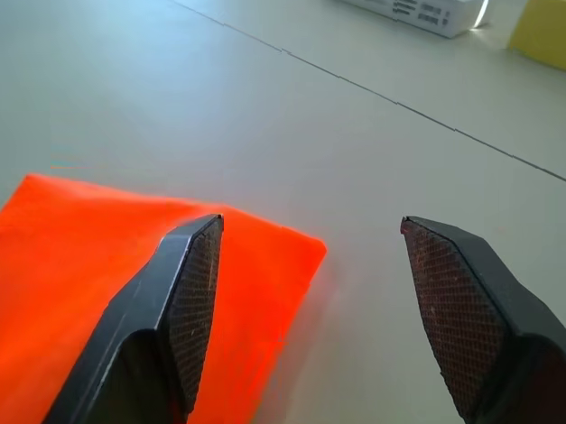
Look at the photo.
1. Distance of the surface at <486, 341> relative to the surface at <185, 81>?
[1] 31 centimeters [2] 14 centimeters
1
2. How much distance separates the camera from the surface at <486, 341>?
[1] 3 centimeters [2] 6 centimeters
2
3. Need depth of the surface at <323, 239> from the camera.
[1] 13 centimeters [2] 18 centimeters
2
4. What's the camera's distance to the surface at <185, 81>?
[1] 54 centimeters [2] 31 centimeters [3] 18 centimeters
2
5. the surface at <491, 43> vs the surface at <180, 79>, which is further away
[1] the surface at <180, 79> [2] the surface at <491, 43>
2
